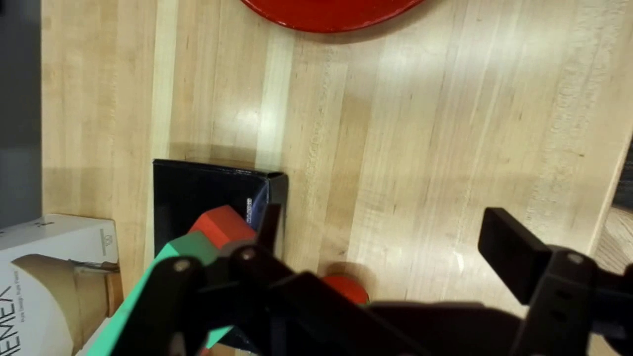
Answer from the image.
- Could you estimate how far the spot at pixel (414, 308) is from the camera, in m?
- The camera is separated from the spot at pixel (414, 308) by 0.093m.
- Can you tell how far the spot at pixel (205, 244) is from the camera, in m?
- The estimated depth of the spot at pixel (205, 244) from the camera is 0.299m.
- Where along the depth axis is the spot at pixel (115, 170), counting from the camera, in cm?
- Measured from the camera, the spot at pixel (115, 170) is 42.4cm away.
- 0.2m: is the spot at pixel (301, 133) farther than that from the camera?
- yes
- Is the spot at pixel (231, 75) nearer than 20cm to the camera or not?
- no
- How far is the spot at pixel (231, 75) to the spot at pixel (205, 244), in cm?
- The distance separating the spot at pixel (231, 75) and the spot at pixel (205, 244) is roughly 16.6cm.
